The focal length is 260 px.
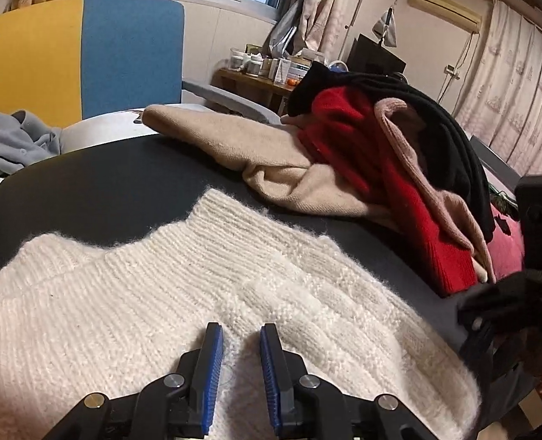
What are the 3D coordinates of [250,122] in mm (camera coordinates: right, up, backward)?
(-26, 142, -358)

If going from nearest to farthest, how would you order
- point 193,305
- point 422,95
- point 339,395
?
point 339,395
point 193,305
point 422,95

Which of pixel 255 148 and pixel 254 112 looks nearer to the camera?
pixel 255 148

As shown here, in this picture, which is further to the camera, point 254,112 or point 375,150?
point 254,112

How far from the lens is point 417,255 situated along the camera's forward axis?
0.938ft

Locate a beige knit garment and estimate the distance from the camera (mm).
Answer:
[280, 169], 308 mm

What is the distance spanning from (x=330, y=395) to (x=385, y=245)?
260mm

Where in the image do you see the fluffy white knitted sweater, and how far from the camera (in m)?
[145,305], 0.115 m

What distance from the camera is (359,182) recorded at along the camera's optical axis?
0.31 meters

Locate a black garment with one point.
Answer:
[454,135]

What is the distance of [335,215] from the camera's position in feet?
0.98

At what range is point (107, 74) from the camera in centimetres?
60.5

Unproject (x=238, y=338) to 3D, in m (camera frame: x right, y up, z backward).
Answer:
(-0.014, -0.055, -0.112)

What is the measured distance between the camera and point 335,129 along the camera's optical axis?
0.32 m

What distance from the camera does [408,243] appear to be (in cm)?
31.5

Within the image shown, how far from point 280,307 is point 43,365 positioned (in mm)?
125

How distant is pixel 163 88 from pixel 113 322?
906mm

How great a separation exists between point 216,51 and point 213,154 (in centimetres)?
115.6

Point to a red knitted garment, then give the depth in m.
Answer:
(373, 169), 0.301 m

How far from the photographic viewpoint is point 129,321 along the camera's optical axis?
10.5 centimetres

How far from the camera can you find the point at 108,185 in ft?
0.77
